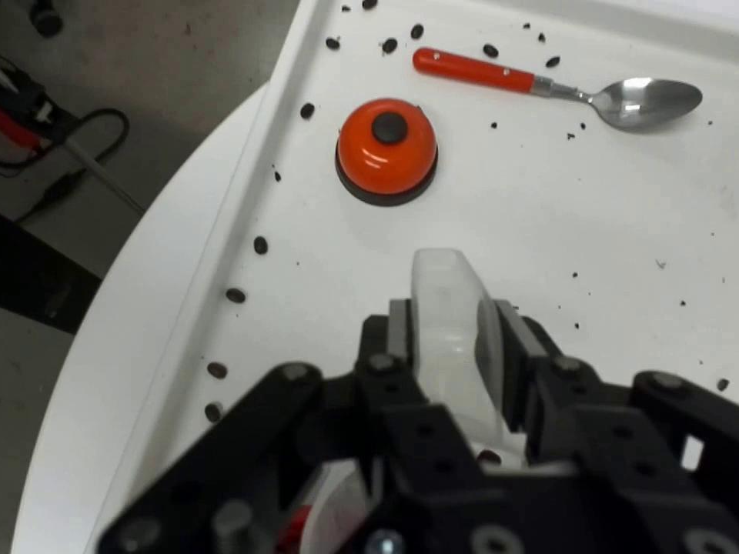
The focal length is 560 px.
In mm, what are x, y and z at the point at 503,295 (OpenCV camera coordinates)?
(87, 12, 373)

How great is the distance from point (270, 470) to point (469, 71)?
1.205ft

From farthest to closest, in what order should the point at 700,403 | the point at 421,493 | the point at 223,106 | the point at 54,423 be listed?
the point at 223,106 → the point at 54,423 → the point at 700,403 → the point at 421,493

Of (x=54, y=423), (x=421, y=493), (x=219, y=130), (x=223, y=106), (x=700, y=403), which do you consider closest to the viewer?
(x=421, y=493)

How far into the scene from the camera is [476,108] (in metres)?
0.41

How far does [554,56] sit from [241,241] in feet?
0.88

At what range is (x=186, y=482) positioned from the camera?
0.297 feet

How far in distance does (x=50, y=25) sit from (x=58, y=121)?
43.23 inches

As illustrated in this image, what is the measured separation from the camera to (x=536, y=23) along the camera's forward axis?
1.419 ft

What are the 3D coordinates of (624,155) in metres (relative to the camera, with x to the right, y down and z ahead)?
(0.177, -0.085, 0.404)

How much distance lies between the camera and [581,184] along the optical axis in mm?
397

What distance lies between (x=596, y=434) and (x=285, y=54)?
14.09 inches

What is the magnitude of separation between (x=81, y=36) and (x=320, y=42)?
1.11 metres

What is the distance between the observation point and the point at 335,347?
0.36m

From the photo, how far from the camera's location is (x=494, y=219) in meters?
0.39

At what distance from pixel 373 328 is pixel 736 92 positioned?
1.318 feet

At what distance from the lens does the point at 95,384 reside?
0.35 metres

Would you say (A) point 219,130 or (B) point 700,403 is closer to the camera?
(B) point 700,403

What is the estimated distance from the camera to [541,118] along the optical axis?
0.41 metres

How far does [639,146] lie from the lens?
40.7 centimetres

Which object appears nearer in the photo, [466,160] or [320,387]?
[320,387]

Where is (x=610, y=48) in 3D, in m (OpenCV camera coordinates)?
(0.178, -0.170, 0.430)

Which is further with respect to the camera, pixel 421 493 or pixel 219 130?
pixel 219 130
